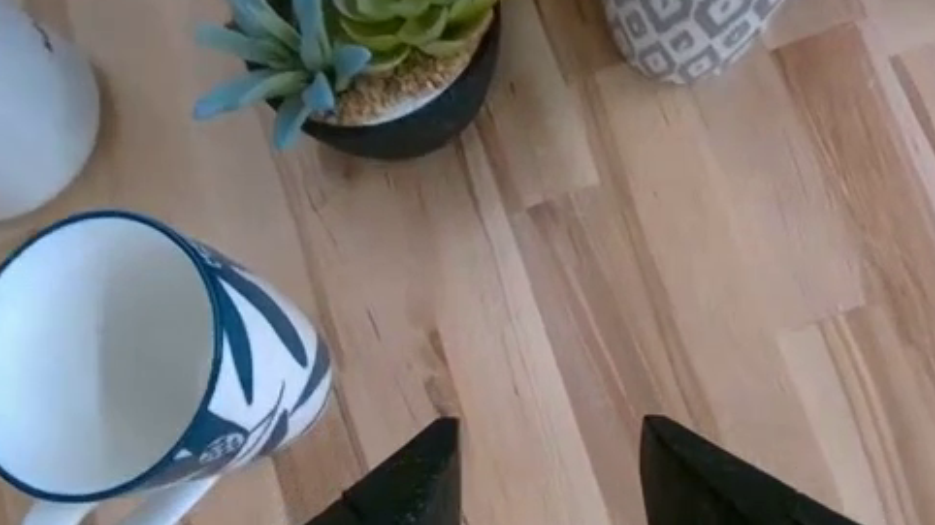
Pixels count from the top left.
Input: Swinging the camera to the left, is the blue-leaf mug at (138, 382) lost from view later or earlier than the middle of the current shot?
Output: later
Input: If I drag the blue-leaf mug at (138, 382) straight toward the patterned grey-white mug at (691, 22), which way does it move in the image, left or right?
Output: right
